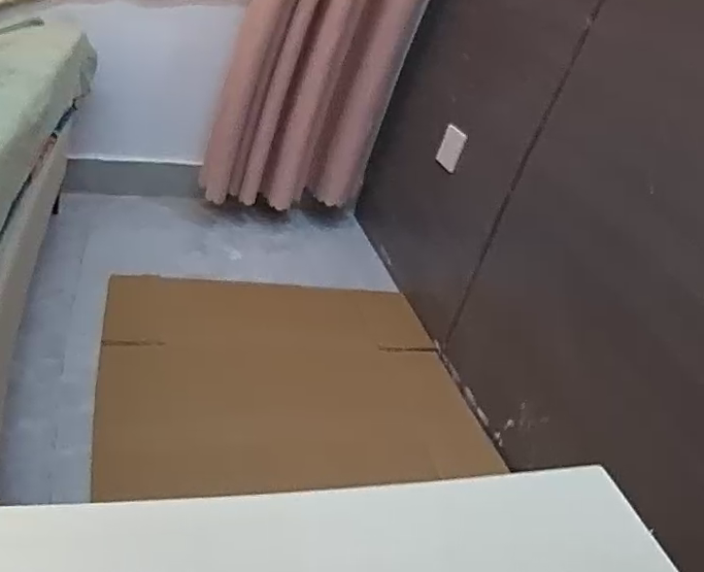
Q1. Distance from camera to the spot at (548, 127): does it exceed 100 inches?
(1) No (2) Yes
A1. (1) No

Q2. checking depth order, the spot at (435, 132) or the spot at (292, 358) nearer the camera?
(1) the spot at (292, 358) (2) the spot at (435, 132)
A2. (1) the spot at (292, 358)

Q3. The spot at (236, 112) or the spot at (110, 556): which one is farther away from the camera?
(1) the spot at (236, 112) (2) the spot at (110, 556)
A3. (1) the spot at (236, 112)

Q4. Under 20 inches from the camera, the spot at (25, 565)?
(1) Yes (2) No
A4. (1) Yes

Q5. Range to the spot at (58, 485)?
(1) 57.5 inches (2) 31.3 inches
A5. (2) 31.3 inches

